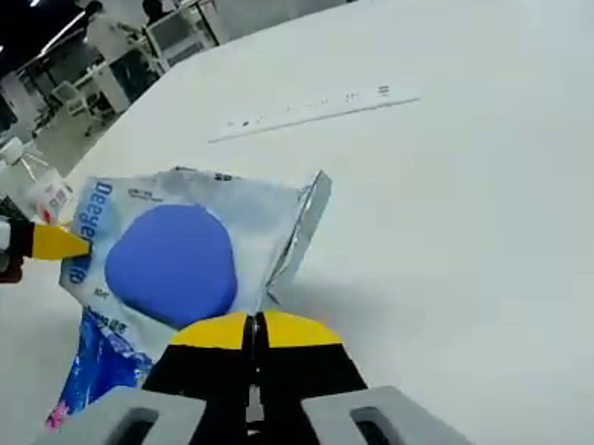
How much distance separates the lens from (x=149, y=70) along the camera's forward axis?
118.89 inches

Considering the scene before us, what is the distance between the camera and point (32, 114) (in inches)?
144.37

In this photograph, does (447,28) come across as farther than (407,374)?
Yes

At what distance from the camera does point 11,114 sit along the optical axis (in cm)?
350.5

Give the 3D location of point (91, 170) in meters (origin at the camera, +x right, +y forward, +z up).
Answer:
(-0.423, 0.562, 0.096)

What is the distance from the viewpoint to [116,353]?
22.4cm

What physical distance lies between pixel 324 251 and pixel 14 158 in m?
0.348

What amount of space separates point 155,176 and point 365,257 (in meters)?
0.159

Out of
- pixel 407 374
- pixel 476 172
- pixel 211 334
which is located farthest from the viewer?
pixel 476 172

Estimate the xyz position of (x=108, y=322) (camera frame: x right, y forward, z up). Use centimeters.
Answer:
(-12.3, 18.3, -7.4)

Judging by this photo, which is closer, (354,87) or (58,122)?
(354,87)

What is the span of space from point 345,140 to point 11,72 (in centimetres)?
601.5

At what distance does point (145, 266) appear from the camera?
0.179m

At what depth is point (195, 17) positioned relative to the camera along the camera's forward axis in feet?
8.698

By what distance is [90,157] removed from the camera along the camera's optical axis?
2.070ft

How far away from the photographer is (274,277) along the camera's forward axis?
0.148 meters

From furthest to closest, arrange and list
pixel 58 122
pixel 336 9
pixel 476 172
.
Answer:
pixel 58 122 → pixel 336 9 → pixel 476 172

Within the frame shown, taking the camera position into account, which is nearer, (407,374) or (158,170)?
(407,374)

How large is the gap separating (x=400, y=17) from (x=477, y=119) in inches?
15.75

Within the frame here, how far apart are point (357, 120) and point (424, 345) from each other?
254 mm

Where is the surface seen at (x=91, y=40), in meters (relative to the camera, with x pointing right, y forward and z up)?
(-2.251, 2.596, 1.985)

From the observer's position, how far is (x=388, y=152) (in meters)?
0.292

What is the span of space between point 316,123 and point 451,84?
0.574ft
